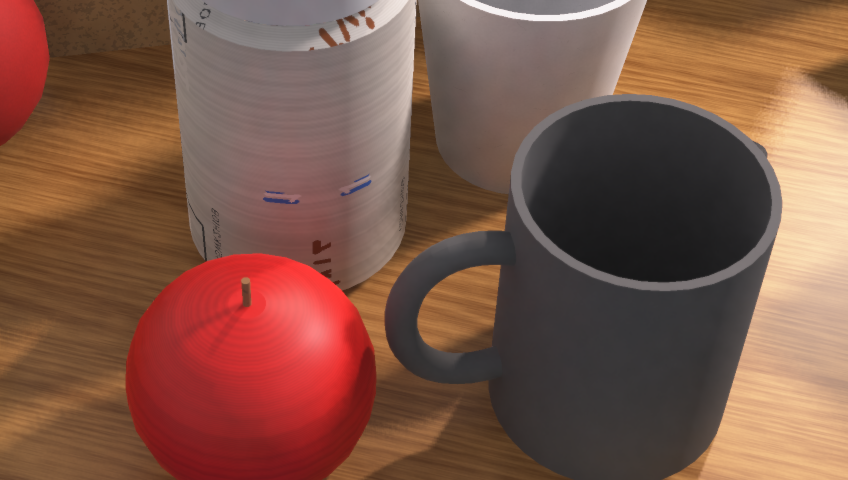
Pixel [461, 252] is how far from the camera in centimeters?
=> Roughly 46.6 cm.
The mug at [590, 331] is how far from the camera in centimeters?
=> Roughly 46.1 cm.
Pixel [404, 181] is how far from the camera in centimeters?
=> Roughly 54.9 cm.
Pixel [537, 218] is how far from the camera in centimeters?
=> Roughly 51.3 cm.
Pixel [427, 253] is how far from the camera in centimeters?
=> Roughly 46.9 cm.
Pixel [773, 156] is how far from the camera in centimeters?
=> Roughly 61.4 cm.
